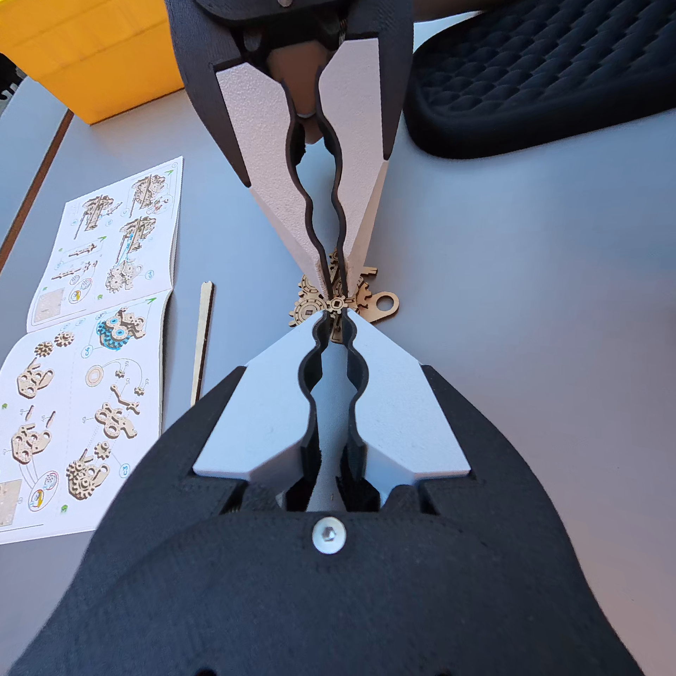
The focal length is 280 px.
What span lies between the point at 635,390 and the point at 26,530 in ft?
1.108

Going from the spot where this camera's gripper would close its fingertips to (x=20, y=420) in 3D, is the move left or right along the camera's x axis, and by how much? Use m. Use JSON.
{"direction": "left", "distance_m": 0.224}

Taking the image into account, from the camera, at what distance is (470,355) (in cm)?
14.7

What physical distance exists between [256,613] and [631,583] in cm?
14.3

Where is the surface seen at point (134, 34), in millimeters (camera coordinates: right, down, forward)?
(-197, -295, 275)

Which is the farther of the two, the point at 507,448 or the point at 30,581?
the point at 30,581

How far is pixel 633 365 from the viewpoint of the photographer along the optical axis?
0.127m

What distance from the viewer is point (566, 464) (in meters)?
0.121

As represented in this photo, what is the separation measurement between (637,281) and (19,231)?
521 millimetres

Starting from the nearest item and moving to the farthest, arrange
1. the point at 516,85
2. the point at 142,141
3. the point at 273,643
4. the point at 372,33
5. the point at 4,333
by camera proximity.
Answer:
the point at 273,643 < the point at 372,33 < the point at 516,85 < the point at 4,333 < the point at 142,141

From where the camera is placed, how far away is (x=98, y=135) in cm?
33.6

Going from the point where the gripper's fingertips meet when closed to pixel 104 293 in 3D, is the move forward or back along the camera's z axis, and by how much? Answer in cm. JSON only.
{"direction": "forward", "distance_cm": 7.6}

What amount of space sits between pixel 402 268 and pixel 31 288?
0.334 meters

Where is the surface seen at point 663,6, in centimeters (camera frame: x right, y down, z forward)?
(19.7, -20.1, 17.2)

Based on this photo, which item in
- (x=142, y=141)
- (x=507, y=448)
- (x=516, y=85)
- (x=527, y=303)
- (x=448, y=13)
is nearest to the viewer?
(x=507, y=448)

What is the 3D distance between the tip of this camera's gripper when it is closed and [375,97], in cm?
9.3

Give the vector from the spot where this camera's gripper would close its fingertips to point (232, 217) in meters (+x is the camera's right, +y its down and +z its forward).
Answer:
(-0.084, -0.082, 0.075)

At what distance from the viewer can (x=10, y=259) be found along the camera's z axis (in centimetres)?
28.8

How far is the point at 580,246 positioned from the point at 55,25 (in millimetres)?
472

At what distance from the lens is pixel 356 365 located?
0.102m

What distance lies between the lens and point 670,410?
0.389 feet

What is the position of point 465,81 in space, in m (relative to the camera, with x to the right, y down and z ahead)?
(0.086, -0.173, 0.192)

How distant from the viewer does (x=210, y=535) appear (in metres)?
0.050

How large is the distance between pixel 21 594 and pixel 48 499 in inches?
1.85

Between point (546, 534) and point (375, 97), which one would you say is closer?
point (546, 534)

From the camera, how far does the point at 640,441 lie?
118mm

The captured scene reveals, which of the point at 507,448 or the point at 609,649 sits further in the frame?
the point at 507,448
